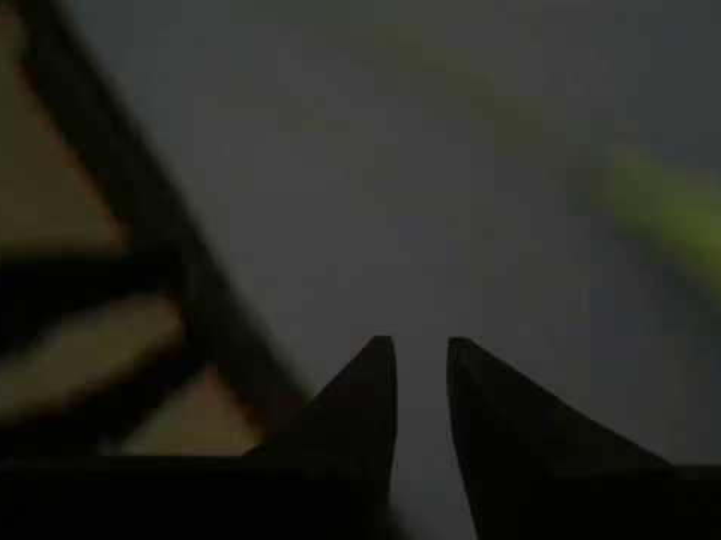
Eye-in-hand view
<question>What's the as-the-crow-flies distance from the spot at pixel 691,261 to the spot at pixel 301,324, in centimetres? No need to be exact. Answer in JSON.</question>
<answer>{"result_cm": 16}</answer>
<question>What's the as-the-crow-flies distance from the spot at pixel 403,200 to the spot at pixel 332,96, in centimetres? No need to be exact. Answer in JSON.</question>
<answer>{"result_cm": 5}</answer>
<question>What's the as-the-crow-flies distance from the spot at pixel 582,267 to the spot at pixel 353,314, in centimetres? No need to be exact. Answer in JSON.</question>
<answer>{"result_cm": 10}</answer>
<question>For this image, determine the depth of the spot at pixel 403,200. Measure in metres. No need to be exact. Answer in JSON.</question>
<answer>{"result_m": 0.20}</answer>
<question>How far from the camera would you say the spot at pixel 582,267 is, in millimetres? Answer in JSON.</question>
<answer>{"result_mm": 183}</answer>
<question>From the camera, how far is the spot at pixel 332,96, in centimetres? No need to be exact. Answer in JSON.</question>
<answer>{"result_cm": 21}</answer>
